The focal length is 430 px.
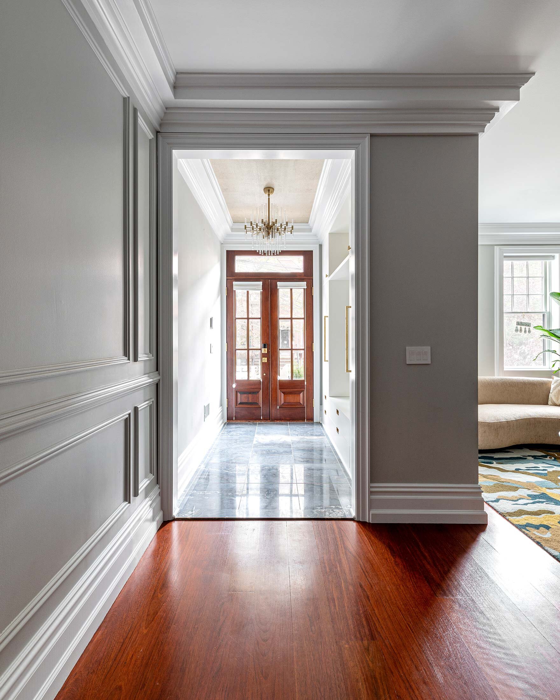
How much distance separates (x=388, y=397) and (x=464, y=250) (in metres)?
1.09

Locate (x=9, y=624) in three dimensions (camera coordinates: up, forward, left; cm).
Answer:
(-77, 120, 76)

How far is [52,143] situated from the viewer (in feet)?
4.77

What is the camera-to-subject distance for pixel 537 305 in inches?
236

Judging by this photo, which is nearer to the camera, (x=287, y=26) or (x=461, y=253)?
(x=287, y=26)

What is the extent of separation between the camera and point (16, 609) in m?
1.23

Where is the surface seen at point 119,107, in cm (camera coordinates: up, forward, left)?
(120, 210, 79)

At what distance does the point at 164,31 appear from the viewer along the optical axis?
217cm

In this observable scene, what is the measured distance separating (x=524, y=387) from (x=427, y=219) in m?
3.57

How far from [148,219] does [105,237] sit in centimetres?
75

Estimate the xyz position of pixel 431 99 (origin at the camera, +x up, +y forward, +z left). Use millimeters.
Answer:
(1522, 2588, -919)

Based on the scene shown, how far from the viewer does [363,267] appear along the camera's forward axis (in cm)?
277

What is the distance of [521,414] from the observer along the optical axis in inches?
182

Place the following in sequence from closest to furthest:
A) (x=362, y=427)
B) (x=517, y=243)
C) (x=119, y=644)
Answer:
(x=119, y=644) → (x=362, y=427) → (x=517, y=243)

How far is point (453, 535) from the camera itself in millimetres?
2559

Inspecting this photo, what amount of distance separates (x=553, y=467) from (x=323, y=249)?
3.83 meters

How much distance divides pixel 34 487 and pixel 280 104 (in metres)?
2.48

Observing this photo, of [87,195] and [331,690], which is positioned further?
[87,195]

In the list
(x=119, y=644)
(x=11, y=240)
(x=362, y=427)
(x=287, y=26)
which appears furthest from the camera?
(x=362, y=427)

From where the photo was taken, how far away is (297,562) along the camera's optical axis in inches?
87.6

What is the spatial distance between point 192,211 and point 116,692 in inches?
144

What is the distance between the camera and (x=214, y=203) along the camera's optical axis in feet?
15.5

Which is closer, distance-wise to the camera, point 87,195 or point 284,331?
point 87,195
